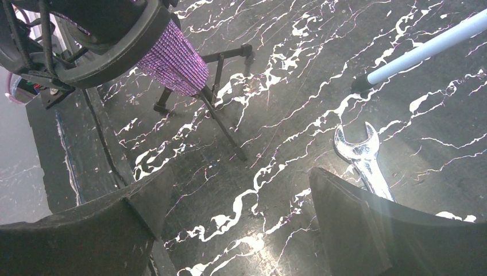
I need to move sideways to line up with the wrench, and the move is 13 cm right.
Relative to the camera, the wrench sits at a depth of 27 cm.
